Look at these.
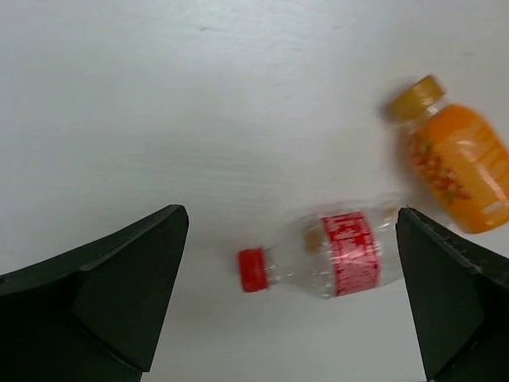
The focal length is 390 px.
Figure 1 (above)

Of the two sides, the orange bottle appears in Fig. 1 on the right.
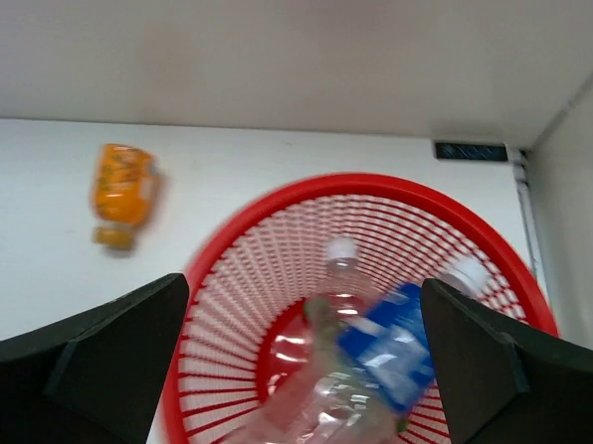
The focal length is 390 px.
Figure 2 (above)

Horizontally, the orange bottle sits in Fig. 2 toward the left.
